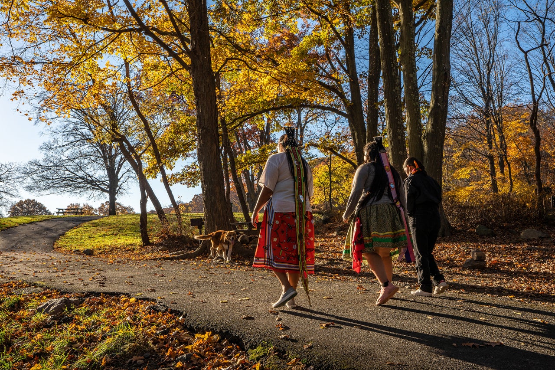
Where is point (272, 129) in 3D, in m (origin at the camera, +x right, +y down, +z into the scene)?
(-0.27, -3.04, 20.78)

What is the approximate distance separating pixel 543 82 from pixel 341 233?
31.5ft

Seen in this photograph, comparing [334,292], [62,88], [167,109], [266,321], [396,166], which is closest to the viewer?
[266,321]

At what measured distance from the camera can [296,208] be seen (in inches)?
173

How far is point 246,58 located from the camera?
13.4m

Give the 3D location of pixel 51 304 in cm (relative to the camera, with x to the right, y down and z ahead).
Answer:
(-337, 178, 569)

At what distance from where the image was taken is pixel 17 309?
604 cm

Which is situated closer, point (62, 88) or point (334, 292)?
point (334, 292)

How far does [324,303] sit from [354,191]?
1.58 m

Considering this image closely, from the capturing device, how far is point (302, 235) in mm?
4434

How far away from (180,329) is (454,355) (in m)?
2.91

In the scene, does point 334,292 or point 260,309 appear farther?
point 334,292

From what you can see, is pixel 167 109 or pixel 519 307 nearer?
pixel 519 307

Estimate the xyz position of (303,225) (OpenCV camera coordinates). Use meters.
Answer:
(0.30, 0.47, 4.44)

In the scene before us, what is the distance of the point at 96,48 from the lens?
11.8m

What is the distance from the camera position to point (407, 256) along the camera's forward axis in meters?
4.78

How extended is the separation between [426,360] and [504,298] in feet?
10.6

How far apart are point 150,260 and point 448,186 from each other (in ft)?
73.3

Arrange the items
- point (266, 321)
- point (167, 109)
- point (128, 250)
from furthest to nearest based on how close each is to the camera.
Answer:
point (167, 109) > point (128, 250) > point (266, 321)

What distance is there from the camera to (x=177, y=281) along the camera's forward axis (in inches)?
279

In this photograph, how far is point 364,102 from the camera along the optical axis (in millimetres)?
20625

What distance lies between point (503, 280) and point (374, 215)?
440 cm

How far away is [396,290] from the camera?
4680 millimetres
